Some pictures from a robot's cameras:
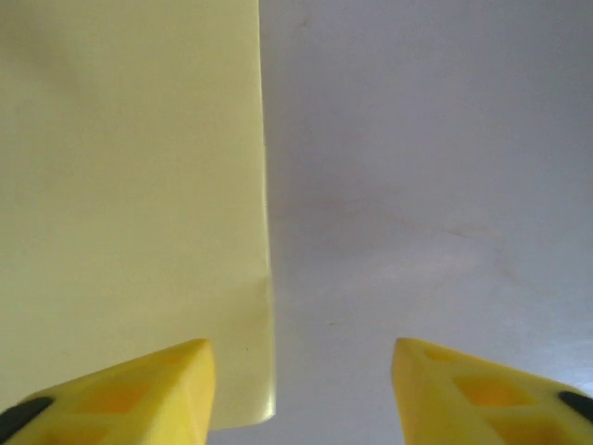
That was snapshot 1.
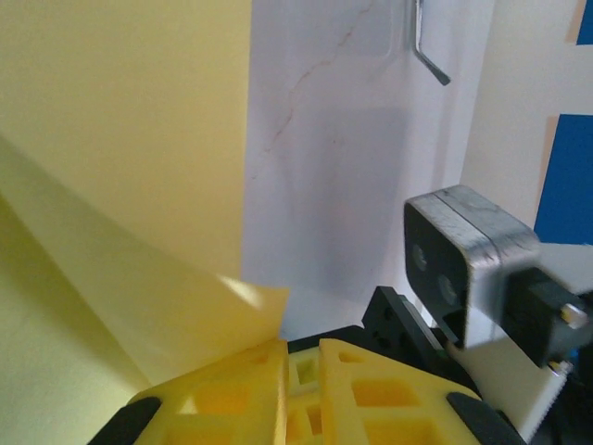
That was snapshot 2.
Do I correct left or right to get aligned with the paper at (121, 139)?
Left
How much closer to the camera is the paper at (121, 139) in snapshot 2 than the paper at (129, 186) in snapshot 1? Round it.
1 inch
